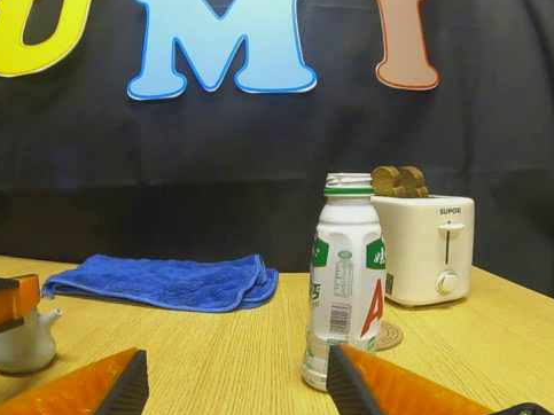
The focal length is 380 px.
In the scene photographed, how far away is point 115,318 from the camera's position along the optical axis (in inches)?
16.37

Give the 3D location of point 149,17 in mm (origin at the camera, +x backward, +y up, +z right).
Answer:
(-591, 420, -238)

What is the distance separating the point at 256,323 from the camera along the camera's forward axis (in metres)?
0.433

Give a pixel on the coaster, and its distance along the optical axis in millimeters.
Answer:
(395, 334), 380 millimeters

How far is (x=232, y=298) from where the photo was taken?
0.491 m

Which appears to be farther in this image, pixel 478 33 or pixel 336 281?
pixel 478 33

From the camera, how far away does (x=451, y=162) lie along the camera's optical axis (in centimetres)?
67.2

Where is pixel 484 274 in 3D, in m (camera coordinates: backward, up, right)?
(-0.609, -0.146, 0.399)

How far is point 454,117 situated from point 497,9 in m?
0.367

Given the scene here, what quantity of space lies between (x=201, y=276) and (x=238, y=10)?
0.549 m

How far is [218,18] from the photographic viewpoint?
601 mm

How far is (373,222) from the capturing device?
10.17 inches

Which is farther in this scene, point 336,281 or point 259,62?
point 259,62

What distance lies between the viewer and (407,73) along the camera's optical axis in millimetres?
647

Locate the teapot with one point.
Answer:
[17, 344]

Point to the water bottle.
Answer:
[344, 280]

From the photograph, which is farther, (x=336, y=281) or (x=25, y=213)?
(x=25, y=213)

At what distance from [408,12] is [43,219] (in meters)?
0.908

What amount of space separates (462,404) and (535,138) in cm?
78.8

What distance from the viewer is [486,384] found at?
0.820 ft
